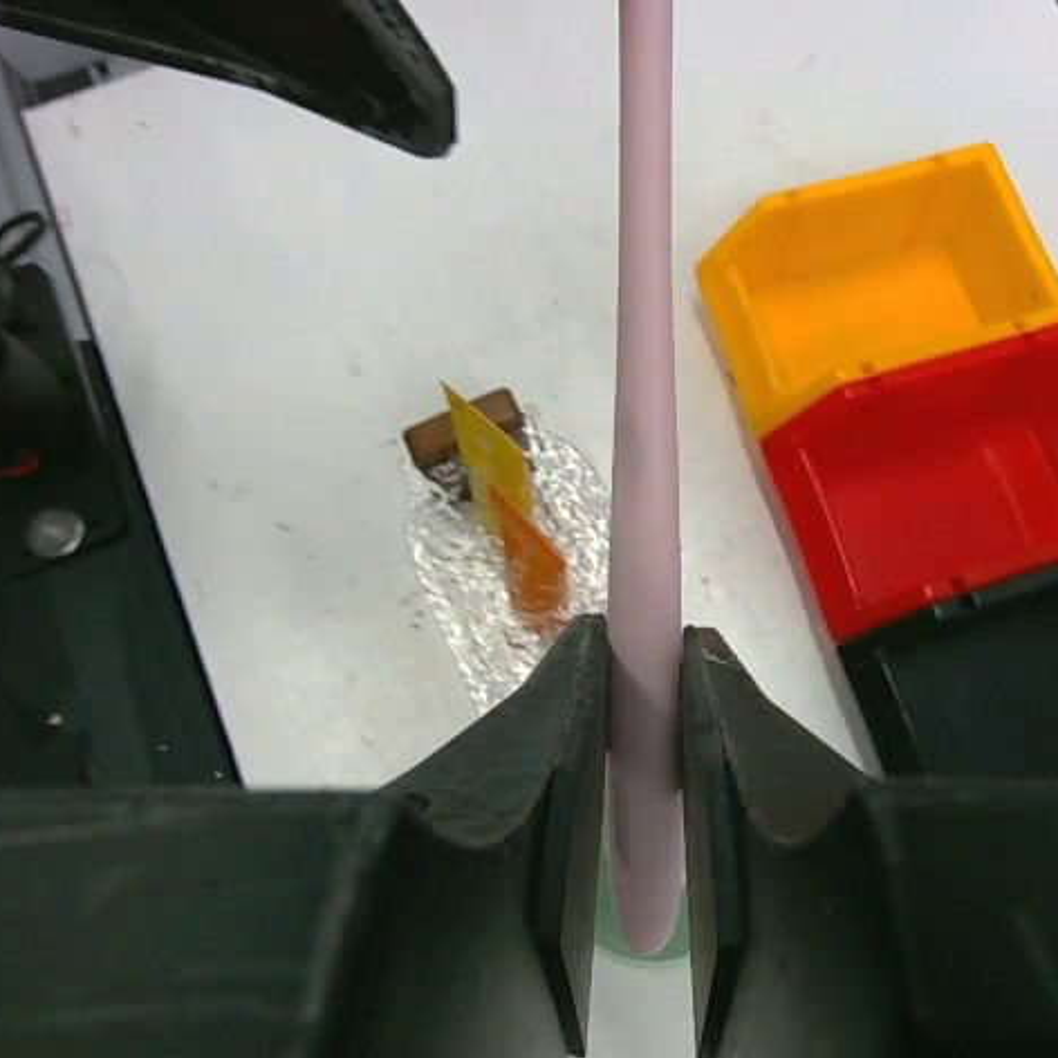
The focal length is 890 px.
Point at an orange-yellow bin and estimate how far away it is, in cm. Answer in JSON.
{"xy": [852, 279], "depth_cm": 56.1}
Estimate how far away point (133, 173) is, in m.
0.588
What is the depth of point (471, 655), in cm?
49.0
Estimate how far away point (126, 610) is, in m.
0.497
